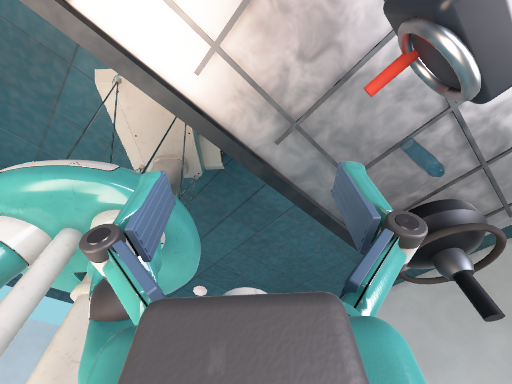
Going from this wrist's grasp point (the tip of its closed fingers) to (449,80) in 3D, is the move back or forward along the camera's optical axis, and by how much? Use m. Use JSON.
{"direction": "forward", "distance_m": 0.042}

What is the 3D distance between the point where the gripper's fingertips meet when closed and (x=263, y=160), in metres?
0.34

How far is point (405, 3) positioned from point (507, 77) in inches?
3.37

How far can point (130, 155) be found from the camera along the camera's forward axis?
124.1 cm

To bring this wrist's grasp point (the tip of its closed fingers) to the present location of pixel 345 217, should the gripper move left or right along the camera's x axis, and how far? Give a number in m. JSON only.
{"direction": "right", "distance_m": 0.049}

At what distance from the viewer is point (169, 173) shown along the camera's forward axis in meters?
1.05

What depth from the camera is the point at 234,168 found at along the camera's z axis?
4.886ft

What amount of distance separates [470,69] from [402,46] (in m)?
0.07

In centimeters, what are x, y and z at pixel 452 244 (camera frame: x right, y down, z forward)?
(45.6, 12.2, 53.2)

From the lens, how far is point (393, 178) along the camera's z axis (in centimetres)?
50.1

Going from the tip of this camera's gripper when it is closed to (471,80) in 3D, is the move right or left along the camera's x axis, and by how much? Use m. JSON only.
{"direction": "right", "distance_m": 0.138}

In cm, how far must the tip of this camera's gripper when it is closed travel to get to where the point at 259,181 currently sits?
142.5

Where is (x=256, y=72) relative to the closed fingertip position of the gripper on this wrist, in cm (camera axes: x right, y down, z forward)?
(0.3, -18.4, 22.7)

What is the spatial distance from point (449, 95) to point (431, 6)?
0.07 metres

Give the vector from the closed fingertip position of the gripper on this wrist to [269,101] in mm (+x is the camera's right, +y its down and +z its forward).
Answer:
(25, -147, 251)

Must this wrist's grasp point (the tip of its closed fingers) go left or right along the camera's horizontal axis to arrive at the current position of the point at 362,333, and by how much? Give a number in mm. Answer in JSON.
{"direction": "right", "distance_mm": 25}

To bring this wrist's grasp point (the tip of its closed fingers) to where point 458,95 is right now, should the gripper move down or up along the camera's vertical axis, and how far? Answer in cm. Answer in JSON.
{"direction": "up", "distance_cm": 6.5}

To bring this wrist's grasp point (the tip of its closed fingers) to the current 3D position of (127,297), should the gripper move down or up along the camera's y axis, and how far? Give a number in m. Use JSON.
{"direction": "down", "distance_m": 0.042}

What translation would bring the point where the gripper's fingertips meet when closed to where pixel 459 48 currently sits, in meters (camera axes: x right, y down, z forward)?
(0.124, -0.080, 0.001)

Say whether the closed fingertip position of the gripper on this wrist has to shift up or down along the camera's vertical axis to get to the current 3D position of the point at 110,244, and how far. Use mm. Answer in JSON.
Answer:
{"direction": "down", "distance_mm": 26}
